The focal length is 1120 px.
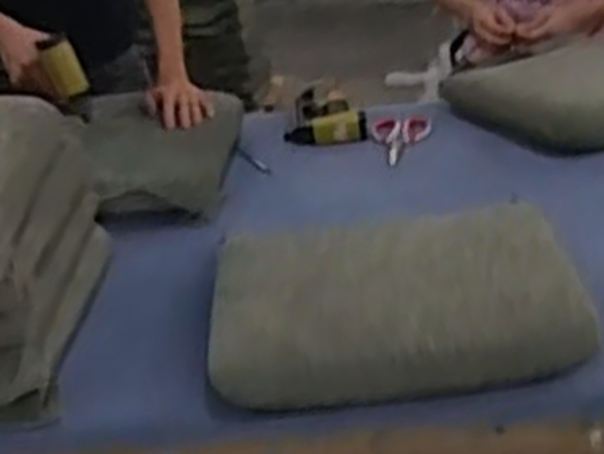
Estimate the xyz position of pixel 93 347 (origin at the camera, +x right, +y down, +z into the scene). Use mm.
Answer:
(-249, 145, 1366)

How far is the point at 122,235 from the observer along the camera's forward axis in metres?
1.62

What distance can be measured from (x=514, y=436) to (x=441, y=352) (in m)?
0.16

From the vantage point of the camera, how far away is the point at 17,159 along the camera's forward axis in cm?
134.3

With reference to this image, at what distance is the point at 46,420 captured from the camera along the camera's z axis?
1241 mm

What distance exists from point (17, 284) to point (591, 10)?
4.846ft

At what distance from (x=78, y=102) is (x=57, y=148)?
1.263 ft

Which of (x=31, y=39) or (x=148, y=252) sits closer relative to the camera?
(x=148, y=252)

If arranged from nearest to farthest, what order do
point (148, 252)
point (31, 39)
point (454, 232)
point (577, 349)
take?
1. point (577, 349)
2. point (454, 232)
3. point (148, 252)
4. point (31, 39)

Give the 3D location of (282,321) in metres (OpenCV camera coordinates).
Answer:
(-0.022, 0.107, 1.273)

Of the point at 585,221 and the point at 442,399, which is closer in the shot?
the point at 442,399

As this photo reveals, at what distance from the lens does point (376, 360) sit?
1.21m

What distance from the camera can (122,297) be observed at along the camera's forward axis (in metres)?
1.49

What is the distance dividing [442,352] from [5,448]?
0.51 m

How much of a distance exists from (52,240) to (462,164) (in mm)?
720

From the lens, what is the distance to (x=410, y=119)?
6.411 ft

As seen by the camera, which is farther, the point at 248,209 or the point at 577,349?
the point at 248,209

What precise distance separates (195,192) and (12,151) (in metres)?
0.45

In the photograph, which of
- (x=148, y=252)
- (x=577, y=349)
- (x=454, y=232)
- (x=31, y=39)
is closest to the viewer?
(x=577, y=349)

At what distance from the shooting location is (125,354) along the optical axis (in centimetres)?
136.8

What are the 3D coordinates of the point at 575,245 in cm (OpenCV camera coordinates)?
(36.6, 2.4, 148.1)

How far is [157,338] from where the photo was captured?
1.42 metres

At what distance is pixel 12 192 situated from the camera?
129.7cm
